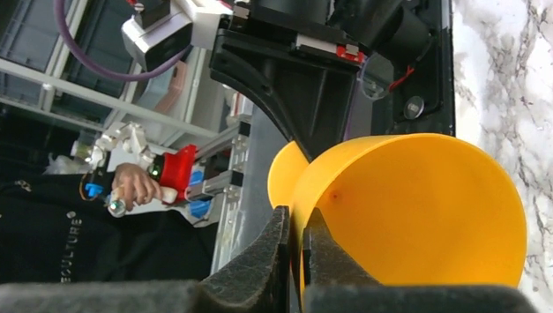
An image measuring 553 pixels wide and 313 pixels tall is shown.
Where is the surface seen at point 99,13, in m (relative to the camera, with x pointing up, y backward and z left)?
(0.711, -2.008, 0.874)

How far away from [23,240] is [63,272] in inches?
4.58

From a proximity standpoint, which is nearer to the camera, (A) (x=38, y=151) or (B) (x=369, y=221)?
(B) (x=369, y=221)

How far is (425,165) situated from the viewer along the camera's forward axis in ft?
0.51

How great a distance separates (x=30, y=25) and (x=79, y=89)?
34.3 cm

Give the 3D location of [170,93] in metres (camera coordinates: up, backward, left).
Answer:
(0.344, -2.182, 0.574)

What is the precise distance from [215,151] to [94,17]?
1412 millimetres

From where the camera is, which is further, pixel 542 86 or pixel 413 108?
pixel 413 108

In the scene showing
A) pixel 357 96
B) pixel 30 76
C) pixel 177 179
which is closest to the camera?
pixel 357 96

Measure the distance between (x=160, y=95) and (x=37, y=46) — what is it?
1.864ft

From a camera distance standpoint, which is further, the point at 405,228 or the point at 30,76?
the point at 30,76

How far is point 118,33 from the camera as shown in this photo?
2.03 metres

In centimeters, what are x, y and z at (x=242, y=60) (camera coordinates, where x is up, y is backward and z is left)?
(6.4, -25.9, 2.1)

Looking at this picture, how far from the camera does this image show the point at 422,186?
0.528ft

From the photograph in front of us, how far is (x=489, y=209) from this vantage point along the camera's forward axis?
145 millimetres

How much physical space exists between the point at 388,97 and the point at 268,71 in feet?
0.94

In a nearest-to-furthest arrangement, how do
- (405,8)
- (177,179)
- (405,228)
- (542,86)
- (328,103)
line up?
(405,228) → (328,103) → (542,86) → (405,8) → (177,179)

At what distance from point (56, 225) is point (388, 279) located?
39.71 inches

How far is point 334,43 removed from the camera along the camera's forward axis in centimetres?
26.7

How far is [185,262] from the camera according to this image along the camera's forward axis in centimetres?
105.0

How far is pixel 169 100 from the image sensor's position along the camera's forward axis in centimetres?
217.4

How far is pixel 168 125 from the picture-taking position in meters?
2.12

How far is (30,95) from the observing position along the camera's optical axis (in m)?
2.06
